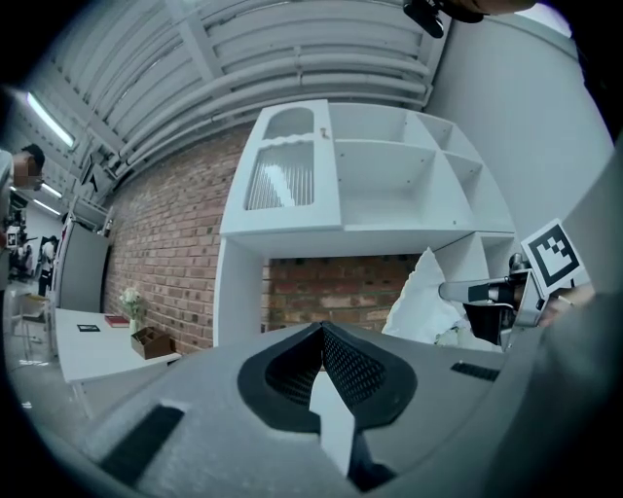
Say the depth of the point at (280,346). Roughly is fine. around 7 centimeters
Estimate, in the real 3D scene, the distance from the point at (434,199) to the point at (280,346). Roughly is fine. around 64 centimeters
depth from camera for the point at (205,260)
Roughly is fine. around 66 centimeters
So how far away from us is the point at (434,199) in this picture? Roughly is fine. around 45 centimeters
I need to know which of the point at (184,209) and the point at (424,128) is farther from the camera. the point at (184,209)
Which one is farther, camera-wise: the point at (394,340) or the point at (197,259)? the point at (197,259)
